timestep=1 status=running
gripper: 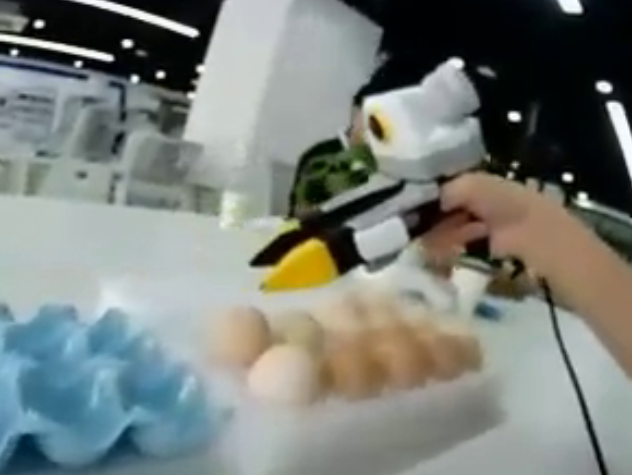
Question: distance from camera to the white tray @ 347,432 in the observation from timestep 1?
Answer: 21.7 cm

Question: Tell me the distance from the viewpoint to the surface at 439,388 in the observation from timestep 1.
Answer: 30.0 cm

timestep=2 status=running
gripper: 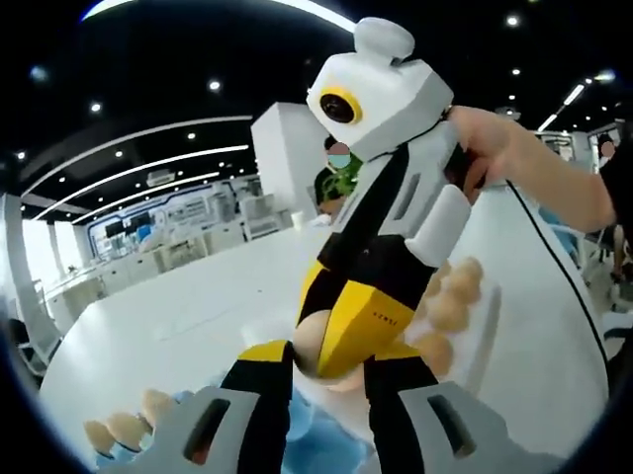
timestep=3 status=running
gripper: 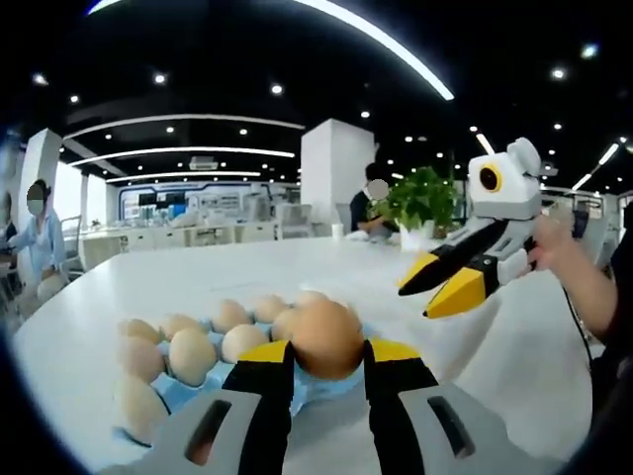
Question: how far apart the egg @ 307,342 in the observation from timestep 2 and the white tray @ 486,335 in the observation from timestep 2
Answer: 18.3 cm

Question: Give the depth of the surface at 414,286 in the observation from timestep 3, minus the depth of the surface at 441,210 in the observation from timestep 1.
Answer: -14.2 cm

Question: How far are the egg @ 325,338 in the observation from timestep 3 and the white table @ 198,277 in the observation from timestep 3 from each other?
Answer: 45.7 cm

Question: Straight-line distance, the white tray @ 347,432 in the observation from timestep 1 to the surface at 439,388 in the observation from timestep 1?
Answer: 10.9 cm

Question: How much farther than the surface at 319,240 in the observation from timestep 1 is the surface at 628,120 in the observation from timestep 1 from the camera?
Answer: 342.4 cm

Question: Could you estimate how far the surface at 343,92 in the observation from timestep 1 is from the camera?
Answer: 387.0 cm

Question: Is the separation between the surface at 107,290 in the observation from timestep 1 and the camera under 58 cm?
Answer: yes

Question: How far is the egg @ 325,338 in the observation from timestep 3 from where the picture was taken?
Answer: 9.1 cm

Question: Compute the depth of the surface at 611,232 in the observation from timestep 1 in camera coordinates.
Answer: 499.0 cm

